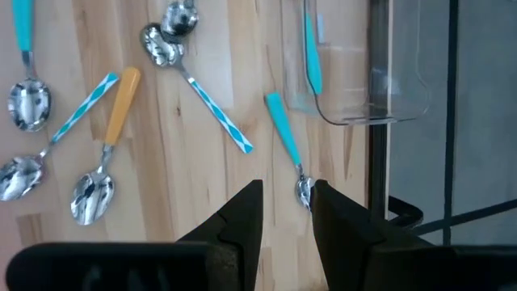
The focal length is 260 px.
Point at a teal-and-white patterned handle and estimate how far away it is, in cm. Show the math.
Location: (110, 80)
Edge pixels: (51, 142), (115, 74)
Apparent span = sqrt((115 - 51)^2 + (142 - 74)^2) = 93 px
True span: about 10.5 cm
Depth = focal length * true span / apparent span = 260 * 10.5 / 93 = 29.4 cm
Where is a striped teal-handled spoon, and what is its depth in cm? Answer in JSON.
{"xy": [22, 170], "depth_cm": 28.1}
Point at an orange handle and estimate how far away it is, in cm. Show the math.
Location: (130, 81)
Edge pixels: (108, 144), (133, 67)
Apparent span = sqrt((133 - 108)^2 + (144 - 67)^2) = 81 px
True span: about 9.7 cm
Depth = focal length * true span / apparent span = 260 * 9.7 / 81 = 31.1 cm
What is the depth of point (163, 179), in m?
0.34
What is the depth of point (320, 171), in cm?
41.6
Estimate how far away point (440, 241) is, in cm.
177.2
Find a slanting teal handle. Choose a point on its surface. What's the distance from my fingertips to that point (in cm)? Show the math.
Where the fingertips would meet: pixel (287, 192), depth: about 10.9 cm
Slanting teal handle: pixel (273, 99), depth: about 36.4 cm
Ahead = object depth - fingertip depth = 36.4 - 10.9 = 25.5 cm
Right of the fingertips: about 0.6 cm
Down from the fingertips: about -8.5 cm
Distance = sqrt(ahead^2 + right^2 + down^2) = sqrt(25.5^2 + 0.6^2 + (-8.5)^2) = 26.9 cm
